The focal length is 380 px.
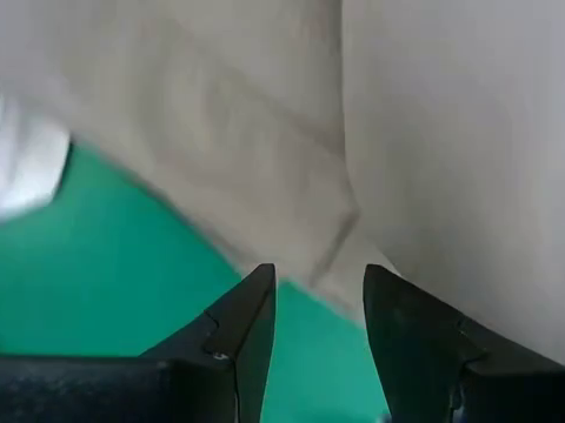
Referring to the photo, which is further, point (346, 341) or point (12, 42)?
point (346, 341)

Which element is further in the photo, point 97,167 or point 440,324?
point 97,167

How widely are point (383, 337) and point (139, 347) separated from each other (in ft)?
0.42

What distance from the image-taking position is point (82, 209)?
0.16 meters

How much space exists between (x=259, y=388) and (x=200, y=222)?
3.56 inches

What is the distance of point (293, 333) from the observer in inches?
7.15

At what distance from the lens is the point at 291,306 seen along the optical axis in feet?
0.58

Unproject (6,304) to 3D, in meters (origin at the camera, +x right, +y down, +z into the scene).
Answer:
(-0.119, 0.040, 0.159)

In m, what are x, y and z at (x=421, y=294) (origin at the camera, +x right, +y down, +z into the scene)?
(0.030, 0.018, 0.084)

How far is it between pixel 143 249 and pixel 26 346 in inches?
2.71

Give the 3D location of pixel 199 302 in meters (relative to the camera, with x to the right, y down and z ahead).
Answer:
(-0.038, 0.042, 0.172)

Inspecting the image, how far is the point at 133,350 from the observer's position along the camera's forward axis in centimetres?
17.2

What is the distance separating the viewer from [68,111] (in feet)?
0.47

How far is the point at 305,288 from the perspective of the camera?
0.17 meters

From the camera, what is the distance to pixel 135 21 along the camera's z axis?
14.0cm

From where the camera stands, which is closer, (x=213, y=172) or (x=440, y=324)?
(x=440, y=324)

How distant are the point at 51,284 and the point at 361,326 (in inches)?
5.63

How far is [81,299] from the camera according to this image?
0.16 m

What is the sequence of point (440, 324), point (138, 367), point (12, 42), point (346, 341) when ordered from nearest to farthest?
point (138, 367), point (440, 324), point (12, 42), point (346, 341)

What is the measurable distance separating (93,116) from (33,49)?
0.095ft

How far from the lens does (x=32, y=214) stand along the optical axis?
15.4 cm

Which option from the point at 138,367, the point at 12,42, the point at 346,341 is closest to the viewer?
the point at 138,367

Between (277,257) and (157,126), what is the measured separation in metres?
0.07
